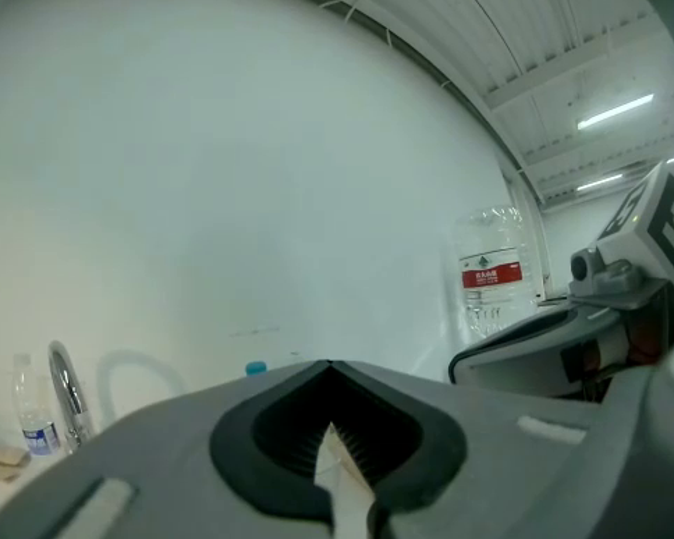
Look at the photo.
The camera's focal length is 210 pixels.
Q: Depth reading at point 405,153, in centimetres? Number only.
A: 81.6
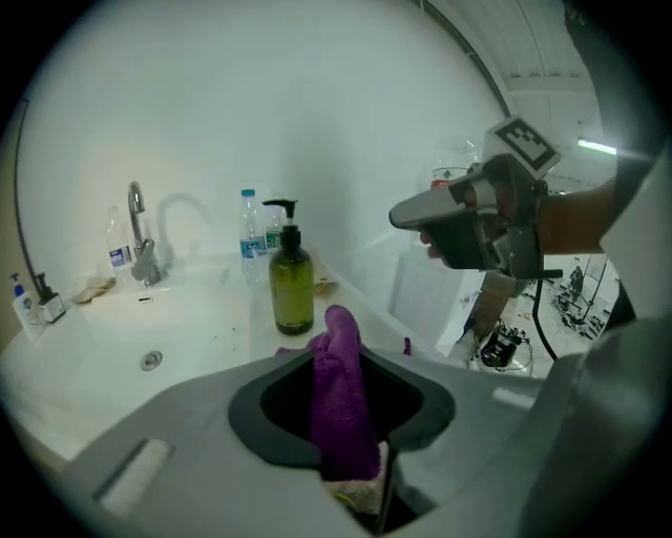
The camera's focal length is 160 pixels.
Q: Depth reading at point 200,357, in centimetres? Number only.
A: 25.5
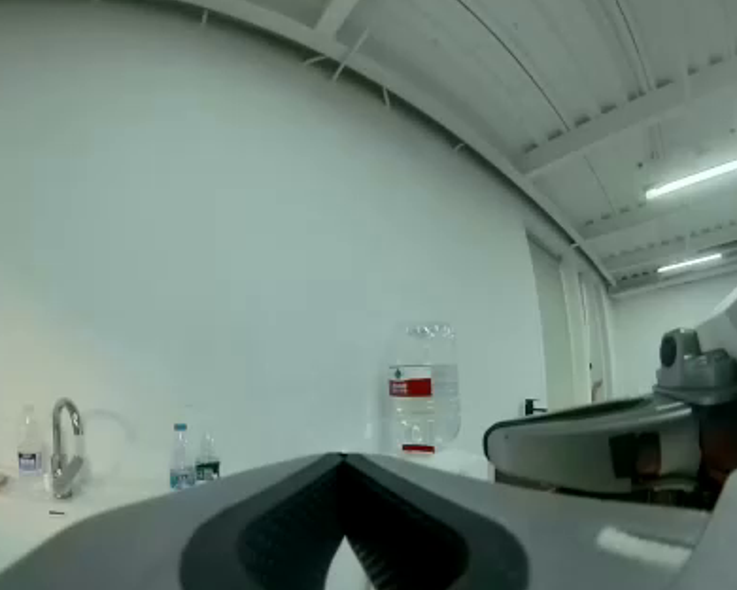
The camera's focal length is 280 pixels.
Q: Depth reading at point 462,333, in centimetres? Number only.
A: 158.1
